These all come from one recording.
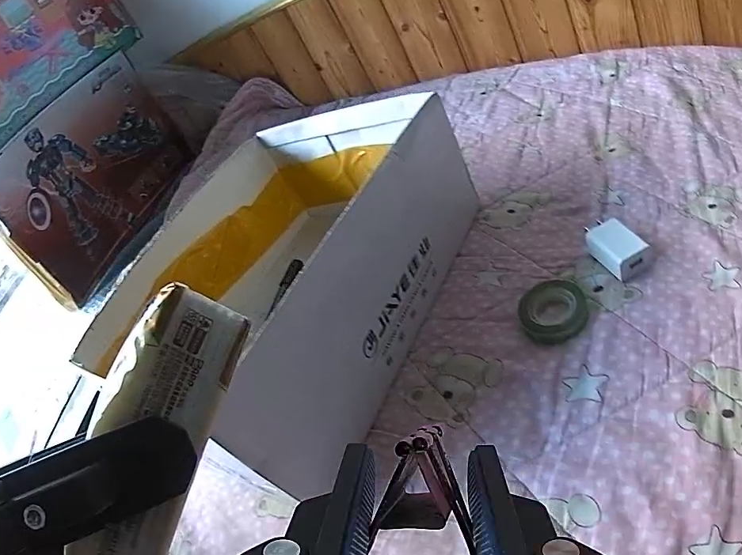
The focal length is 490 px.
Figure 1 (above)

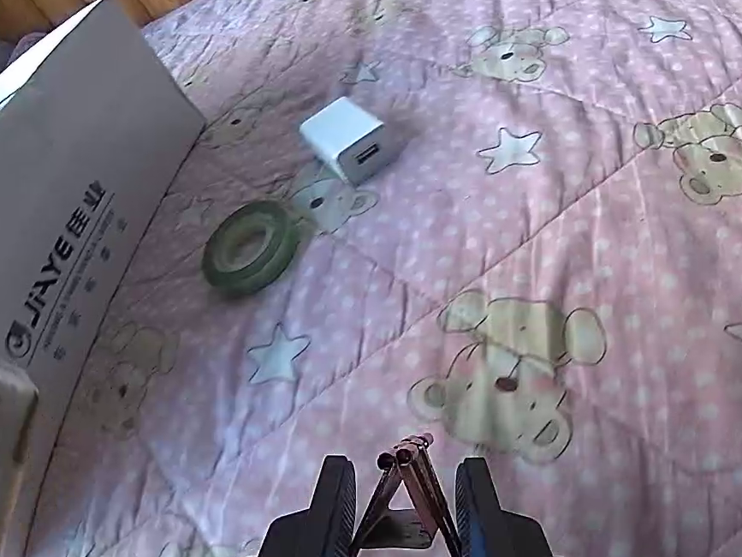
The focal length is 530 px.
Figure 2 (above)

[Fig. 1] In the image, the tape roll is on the right.
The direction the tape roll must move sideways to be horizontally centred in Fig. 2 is right.
